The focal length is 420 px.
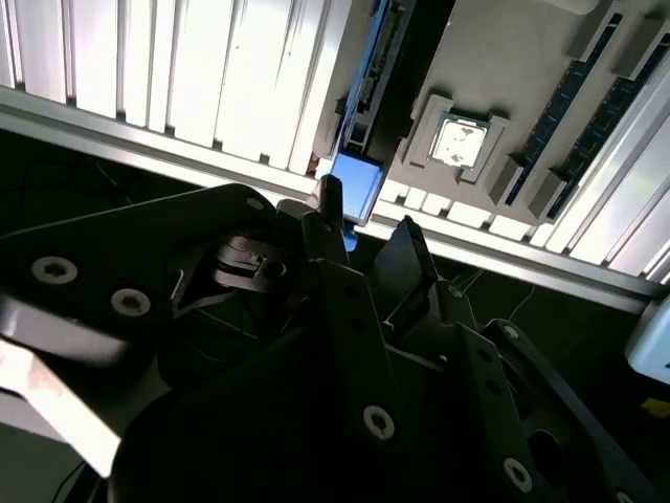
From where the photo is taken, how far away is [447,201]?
354mm

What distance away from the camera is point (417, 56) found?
15.5 centimetres

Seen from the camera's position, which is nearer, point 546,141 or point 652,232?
point 546,141

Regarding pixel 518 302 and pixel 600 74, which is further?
pixel 518 302

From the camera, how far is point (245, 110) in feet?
1.061

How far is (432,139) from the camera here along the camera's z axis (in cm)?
31.0

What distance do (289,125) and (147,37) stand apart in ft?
0.392

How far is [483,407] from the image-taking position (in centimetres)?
7.7

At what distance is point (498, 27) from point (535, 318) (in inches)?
55.81

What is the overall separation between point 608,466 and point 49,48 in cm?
40.1

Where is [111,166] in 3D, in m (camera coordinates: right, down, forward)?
(-0.673, -0.252, 1.245)

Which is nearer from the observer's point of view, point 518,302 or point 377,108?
point 377,108

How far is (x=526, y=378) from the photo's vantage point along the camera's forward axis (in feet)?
0.345

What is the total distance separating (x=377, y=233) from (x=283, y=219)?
0.261 meters

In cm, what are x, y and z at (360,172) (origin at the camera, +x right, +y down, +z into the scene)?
(1.1, -3.3, 17.7)

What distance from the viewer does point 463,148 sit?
0.308 metres

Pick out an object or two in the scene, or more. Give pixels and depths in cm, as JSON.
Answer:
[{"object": "blue rail", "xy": [356, 186], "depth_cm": 18.0}]

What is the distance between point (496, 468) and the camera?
0.066 meters
